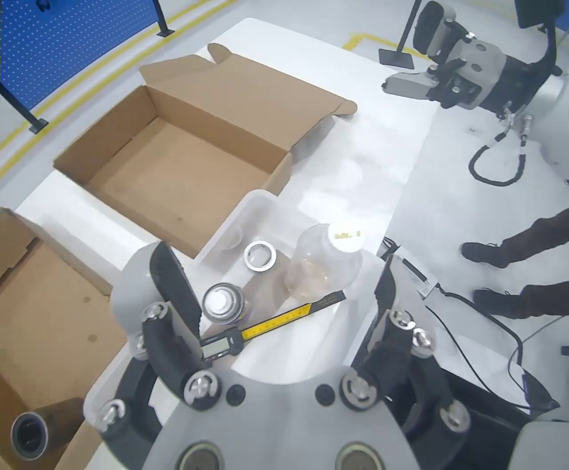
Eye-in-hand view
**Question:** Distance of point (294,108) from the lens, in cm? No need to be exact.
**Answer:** 40 centimeters

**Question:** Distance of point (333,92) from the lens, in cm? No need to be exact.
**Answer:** 48 centimeters

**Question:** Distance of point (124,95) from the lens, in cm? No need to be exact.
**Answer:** 159 centimeters

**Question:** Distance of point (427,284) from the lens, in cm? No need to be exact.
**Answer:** 98 centimeters

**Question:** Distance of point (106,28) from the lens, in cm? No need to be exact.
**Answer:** 157 centimeters

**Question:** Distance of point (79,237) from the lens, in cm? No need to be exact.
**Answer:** 34 centimeters

